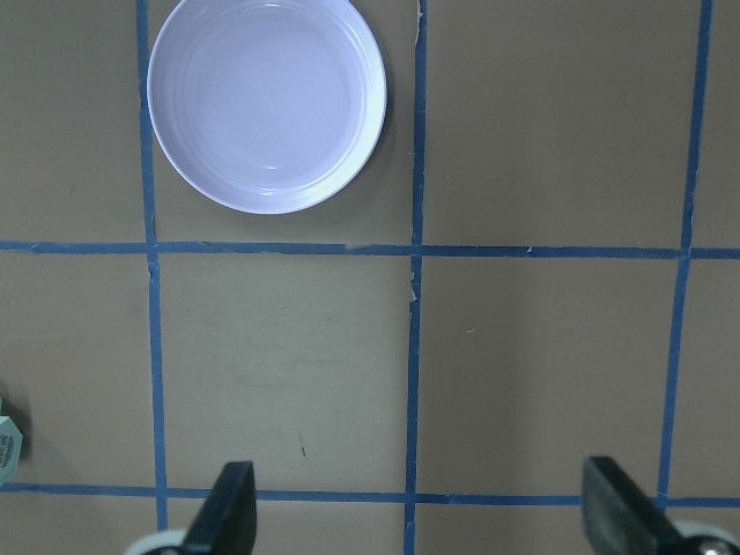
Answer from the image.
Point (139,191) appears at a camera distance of forty-nine centimetres.
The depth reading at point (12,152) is forty-eight centimetres.
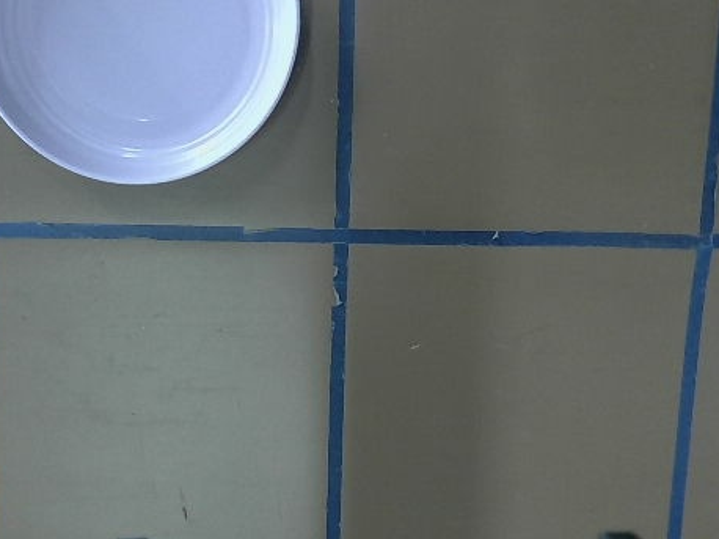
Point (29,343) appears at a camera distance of forty-eight centimetres.
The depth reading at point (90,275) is forty-seven centimetres.
